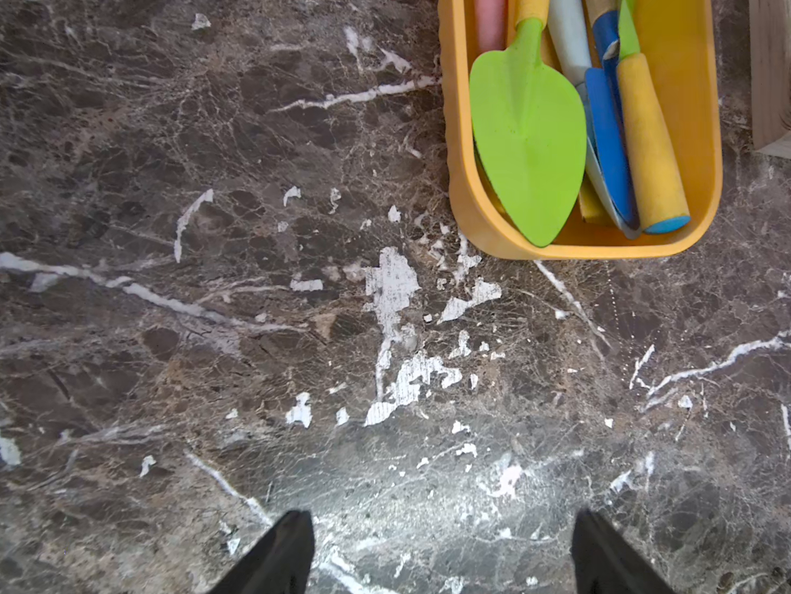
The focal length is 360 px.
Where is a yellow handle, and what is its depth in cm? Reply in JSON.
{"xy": [650, 147], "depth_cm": 22.0}
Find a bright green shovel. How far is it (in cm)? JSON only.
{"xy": [527, 107], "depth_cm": 20.5}
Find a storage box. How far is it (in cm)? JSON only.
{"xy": [675, 23], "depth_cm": 22.7}
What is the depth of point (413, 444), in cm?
23.0
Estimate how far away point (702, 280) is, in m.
0.30
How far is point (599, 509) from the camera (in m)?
0.27
